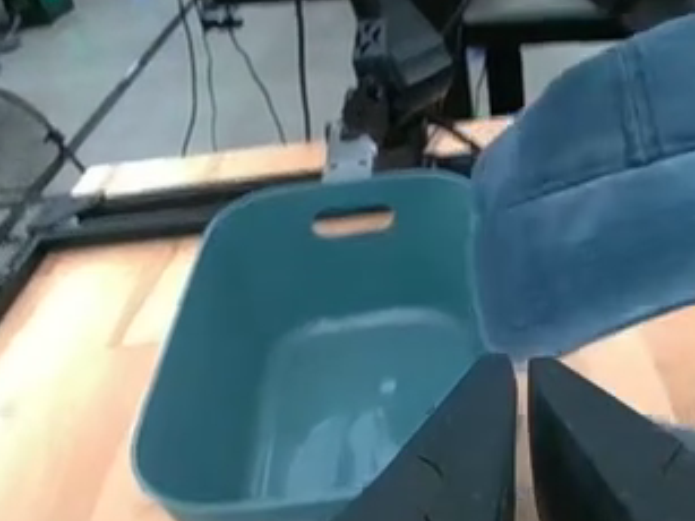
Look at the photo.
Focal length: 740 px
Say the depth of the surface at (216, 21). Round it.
122 centimeters

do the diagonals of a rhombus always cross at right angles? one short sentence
Yes, a rhombus's diagonals are always perpendicular.

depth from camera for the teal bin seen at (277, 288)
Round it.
57 centimeters

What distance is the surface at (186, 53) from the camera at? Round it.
414 centimeters

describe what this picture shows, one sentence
A gripper's dark jaws are in front of an empty teal bin on a wooden tabletop, with blue cloth on the right and cables and dark equipment behind.

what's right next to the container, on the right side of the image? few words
Some blue fabric

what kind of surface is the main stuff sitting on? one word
Wood

